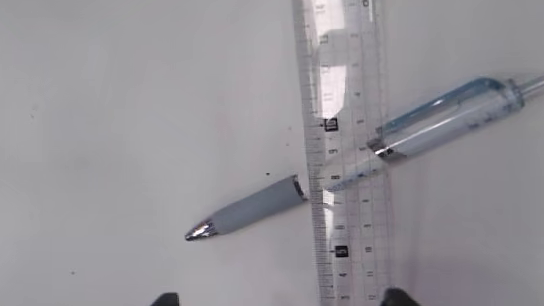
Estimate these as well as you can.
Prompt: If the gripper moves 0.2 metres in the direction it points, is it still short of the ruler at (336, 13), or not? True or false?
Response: false

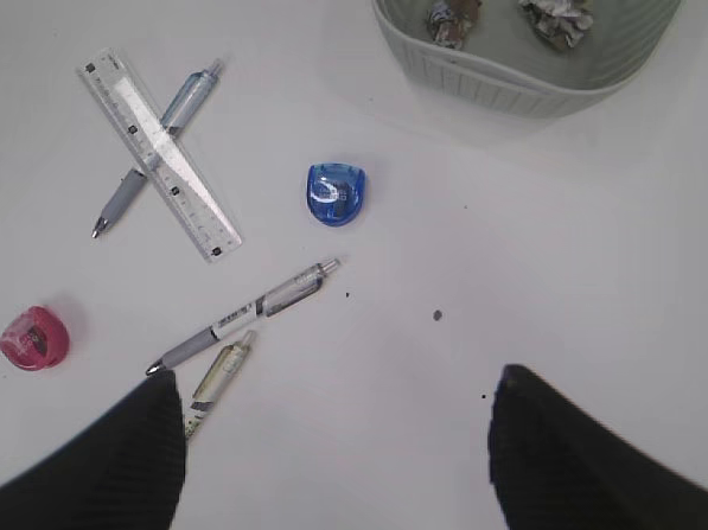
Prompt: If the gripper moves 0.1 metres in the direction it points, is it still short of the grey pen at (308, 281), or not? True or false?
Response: true

